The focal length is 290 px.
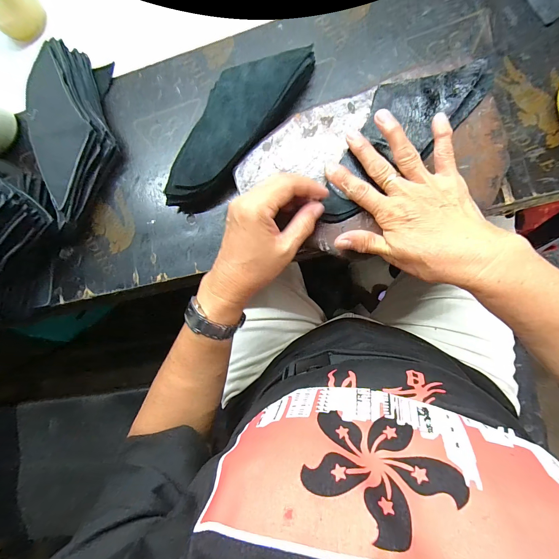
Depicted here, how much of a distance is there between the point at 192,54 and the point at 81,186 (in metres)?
0.206

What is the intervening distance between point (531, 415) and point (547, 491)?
1.462ft

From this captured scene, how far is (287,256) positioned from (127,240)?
212mm

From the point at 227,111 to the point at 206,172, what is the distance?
67 millimetres

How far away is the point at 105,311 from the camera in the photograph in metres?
0.911

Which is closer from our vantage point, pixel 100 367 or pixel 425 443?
pixel 425 443

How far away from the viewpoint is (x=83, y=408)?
0.604 meters

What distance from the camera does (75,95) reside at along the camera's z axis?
0.313m

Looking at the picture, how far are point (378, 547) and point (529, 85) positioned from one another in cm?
42.4

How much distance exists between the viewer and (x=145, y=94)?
1.151 feet

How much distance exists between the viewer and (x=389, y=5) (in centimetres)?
31.9

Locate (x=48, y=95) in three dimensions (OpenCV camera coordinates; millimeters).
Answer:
(-259, -206, 322)

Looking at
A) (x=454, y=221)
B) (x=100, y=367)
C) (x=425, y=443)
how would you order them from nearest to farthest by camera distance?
(x=425, y=443), (x=454, y=221), (x=100, y=367)

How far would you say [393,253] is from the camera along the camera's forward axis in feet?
0.858

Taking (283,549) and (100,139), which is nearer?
(283,549)

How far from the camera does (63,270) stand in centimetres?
36.4

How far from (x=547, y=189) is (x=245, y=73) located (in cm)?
33.3

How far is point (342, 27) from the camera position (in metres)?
0.324

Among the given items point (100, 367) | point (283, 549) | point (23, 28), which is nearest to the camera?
point (283, 549)

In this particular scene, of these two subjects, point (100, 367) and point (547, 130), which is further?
point (100, 367)

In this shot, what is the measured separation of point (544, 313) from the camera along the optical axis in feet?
0.693

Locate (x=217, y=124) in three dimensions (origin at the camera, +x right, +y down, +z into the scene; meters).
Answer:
(-0.065, -0.164, 0.303)

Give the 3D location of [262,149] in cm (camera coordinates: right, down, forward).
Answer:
(-1.9, -14.2, 31.4)
